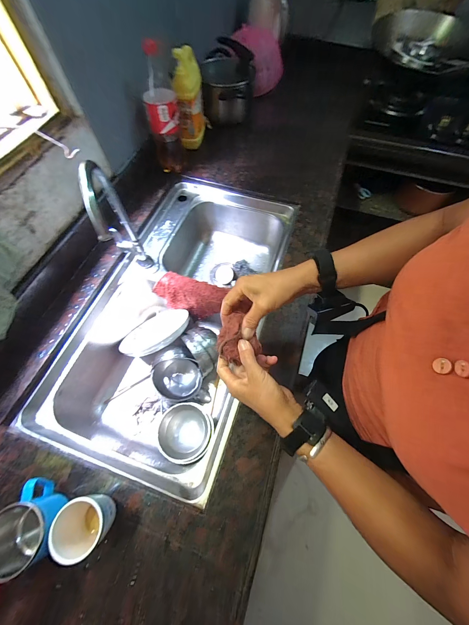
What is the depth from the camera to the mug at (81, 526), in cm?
37.4
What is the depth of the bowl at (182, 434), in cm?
59.3
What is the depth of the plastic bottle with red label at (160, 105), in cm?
67.8
